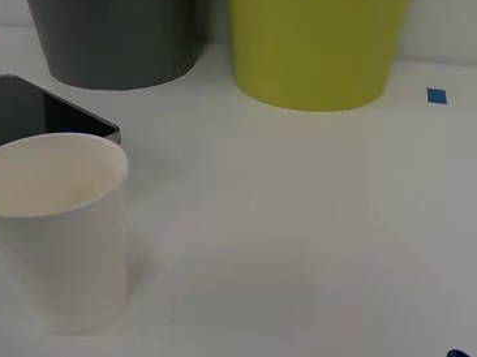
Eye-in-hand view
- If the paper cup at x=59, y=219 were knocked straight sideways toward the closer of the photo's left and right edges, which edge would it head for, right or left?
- left
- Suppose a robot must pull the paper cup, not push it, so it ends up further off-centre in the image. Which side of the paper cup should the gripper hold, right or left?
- left
